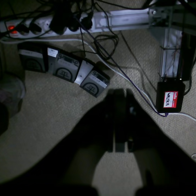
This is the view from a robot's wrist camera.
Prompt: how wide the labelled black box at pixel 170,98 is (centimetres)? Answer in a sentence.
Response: The true width of the labelled black box at pixel 170,98 is 10.0 centimetres.

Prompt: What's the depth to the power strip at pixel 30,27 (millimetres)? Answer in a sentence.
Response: The power strip at pixel 30,27 has a depth from the camera of 466 millimetres.

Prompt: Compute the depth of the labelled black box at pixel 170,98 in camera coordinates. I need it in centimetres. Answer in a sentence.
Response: The distance between the lens and the labelled black box at pixel 170,98 is 57.5 centimetres.

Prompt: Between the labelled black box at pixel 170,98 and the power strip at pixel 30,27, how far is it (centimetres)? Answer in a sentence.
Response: Measured point to point, the power strip at pixel 30,27 and the labelled black box at pixel 170,98 are 54.3 centimetres apart.

